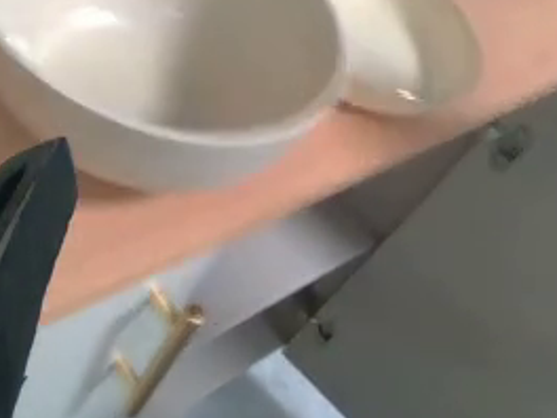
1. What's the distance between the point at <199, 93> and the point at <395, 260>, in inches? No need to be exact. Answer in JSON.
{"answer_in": 22}
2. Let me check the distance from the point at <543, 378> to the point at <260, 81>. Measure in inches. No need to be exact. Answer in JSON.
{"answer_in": 24}
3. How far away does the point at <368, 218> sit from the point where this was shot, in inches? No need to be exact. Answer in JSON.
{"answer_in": 32}
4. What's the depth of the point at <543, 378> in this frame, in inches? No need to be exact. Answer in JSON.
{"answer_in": 30}
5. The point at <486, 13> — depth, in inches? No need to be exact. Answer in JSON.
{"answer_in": 19}
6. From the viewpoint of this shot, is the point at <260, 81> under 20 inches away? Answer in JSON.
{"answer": true}
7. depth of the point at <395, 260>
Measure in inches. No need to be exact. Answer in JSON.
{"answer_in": 33}
